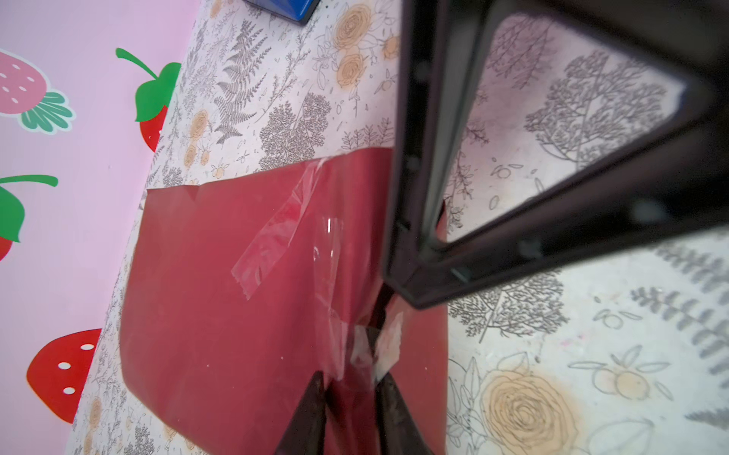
estimated depth of the spot at pixel column 327, row 56:
0.238 m.
estimated depth of the spot at pixel column 286, row 109:
0.256 m.
estimated depth of the spot at pixel column 193, row 181:
0.327 m.
estimated depth of the spot at pixel column 385, row 424:
0.070 m.
estimated depth of the spot at pixel column 245, row 276:
0.127 m.
